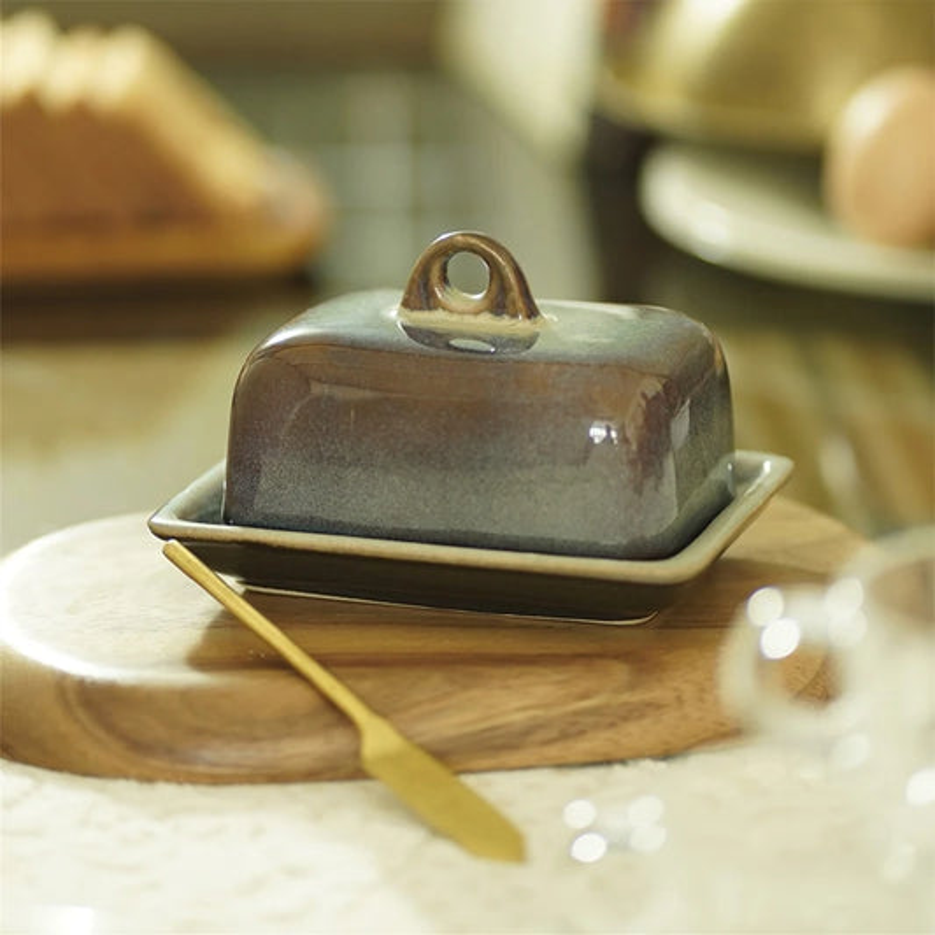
1. depth from camera for the brass butter knife
Answer in metres.
0.676
2. depth from camera for point (502, 792)
Answer in metres.
0.675
3. depth from camera for point (448, 788)
Answer in metres.
0.664
4. depth from camera for point (893, 623)
Answer in metres.
0.600
5. depth from camera for point (678, 392)
Answer in metres.
0.710
6. Point (893, 623) is how far from the brass butter knife near (378, 737)? Answer in metres.
0.144
7. Measure point (678, 392) to point (502, 792), straight line. Answer in metres.
0.117
